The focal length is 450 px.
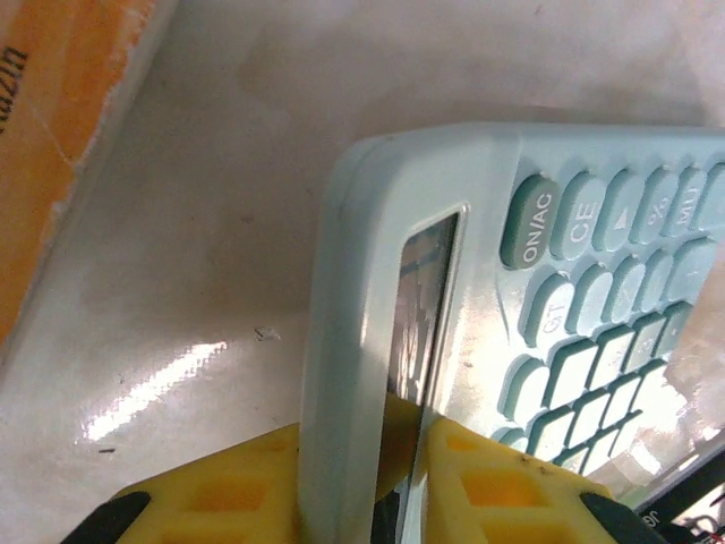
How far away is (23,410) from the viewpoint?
0.096 metres

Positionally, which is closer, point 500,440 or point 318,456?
point 318,456

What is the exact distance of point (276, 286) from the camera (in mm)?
104

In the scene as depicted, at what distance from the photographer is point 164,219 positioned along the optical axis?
8.9 centimetres

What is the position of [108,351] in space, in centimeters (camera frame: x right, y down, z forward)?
(-5.6, 1.6, 9.7)

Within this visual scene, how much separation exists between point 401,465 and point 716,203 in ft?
0.376

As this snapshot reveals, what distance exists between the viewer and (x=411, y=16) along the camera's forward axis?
8.8 cm

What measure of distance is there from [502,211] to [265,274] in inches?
2.08

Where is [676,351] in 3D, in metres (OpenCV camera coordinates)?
(0.124, 0.030, 0.174)

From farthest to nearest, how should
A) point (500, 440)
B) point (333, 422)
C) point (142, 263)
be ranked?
1. point (500, 440)
2. point (142, 263)
3. point (333, 422)

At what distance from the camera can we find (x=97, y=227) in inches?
3.36

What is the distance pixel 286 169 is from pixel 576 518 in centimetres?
7.8

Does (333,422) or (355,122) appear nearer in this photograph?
(333,422)

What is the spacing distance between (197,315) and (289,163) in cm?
4.0

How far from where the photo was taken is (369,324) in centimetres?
6.2

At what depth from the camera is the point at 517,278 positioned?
0.314 feet

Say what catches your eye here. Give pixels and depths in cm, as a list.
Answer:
- orange-covered book [45, 147]: 5.5 cm

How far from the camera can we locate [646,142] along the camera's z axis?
100mm
